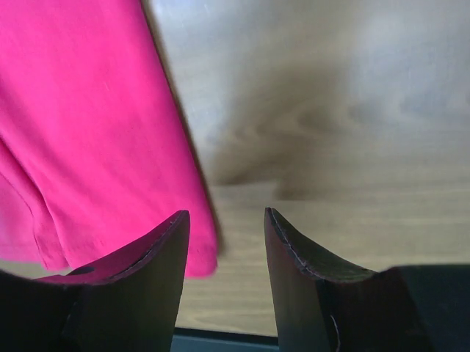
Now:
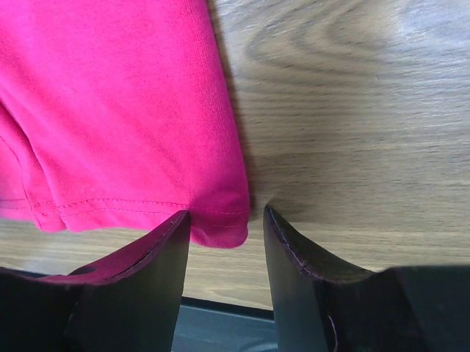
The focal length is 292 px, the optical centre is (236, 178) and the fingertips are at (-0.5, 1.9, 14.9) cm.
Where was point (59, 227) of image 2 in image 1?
[62, 266]
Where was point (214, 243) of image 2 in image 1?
[190, 272]
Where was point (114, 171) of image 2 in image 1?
[112, 218]
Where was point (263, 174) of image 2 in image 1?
[225, 220]
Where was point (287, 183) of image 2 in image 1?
[245, 227]
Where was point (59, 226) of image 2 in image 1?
[62, 265]
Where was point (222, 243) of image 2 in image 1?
[197, 272]
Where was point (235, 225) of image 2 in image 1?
[207, 257]
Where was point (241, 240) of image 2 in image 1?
[213, 271]
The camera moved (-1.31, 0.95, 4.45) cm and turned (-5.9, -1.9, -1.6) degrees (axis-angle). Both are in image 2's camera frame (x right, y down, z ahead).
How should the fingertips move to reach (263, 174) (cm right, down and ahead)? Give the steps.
In image 1: (225, 220)
Lens distortion: small
Without the rotation = (225, 220) rotated by (5.9, 1.9, 1.6) degrees = (234, 189)
Parallax in x = 234 - 263 = -29 px
Pixels from centre = 234 - 236 = -2 px
Depth = (focal length · move right - pixels from centre · move ahead) / parallax = (292 · (-1.31) - (-2) · 4.45) / (-29) = (-382.52 - (-8.9)) / (-29) = -373.62 / (-29) = 12.9 cm
Right of the camera = (x - centre x) · depth / focal length = (263 - 236) · 12.9 / 292 = 1.2 cm
Down from the camera = (y - centre y) · depth / focal length = (174 - 178) · 12.9 / 292 = -0.2 cm
From the fingertips = (right, down, depth) - fingertips = (1.2, -0.2, 12.9) - (-0.5, 1.9, 14.9) = (1.7, -2.1, -2.0) cm
Between the fingers? no
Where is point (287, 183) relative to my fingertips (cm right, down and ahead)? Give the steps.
In image 1: (245, 227)
Lens distortion: small
Without the rotation = (245, 227) rotated by (5.9, 1.9, 1.6) degrees = (254, 197)
Parallax in x = 254 - 287 = -33 px
Pixels from centre = 254 - 236 = 18 px
Depth = (focal length · move right - pixels from centre · move ahead) / parallax = (292 · (-1.31) - 18 · 4.45) / (-33) = (-382.52 - 80.1) / (-33) = -462.62 / (-33) = 14.0 cm
Right of the camera = (x - centre x) · depth / focal length = (287 - 236) · 14.0 / 292 = 2.4 cm
Down from the camera = (y - centre y) · depth / focal length = (183 - 178) · 14.0 / 292 = 0.2 cm
From the fingertips = (right, down, depth) - fingertips = (2.4, 0.2, 14.0) - (-0.5, 1.9, 14.9) = (2.9, -1.7, -0.9) cm
Between the fingers? maybe
